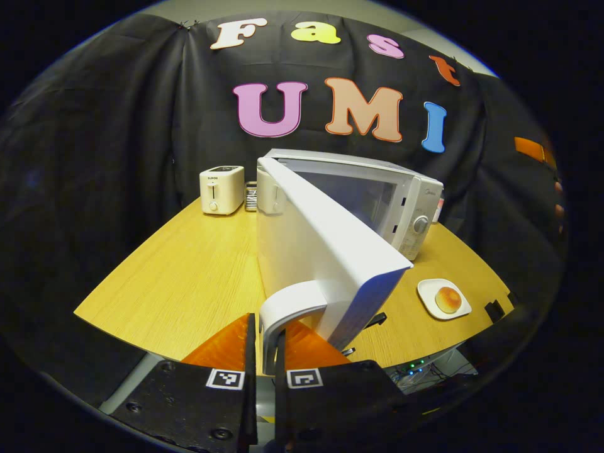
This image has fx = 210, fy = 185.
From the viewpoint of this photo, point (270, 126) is 776 mm away.
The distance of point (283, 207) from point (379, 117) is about 824 mm.
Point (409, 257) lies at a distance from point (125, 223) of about 951 mm.
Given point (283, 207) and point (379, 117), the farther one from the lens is point (379, 117).
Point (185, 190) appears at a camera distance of 842 mm.
